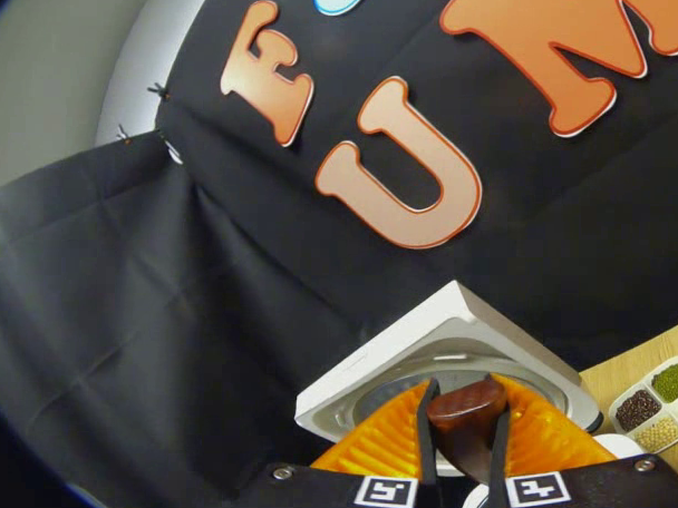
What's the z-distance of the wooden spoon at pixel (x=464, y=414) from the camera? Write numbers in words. Ten centimetres.
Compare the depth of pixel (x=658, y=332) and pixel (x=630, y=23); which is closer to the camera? Pixel (x=630, y=23).
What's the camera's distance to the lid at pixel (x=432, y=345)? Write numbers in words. Twenty-five centimetres.
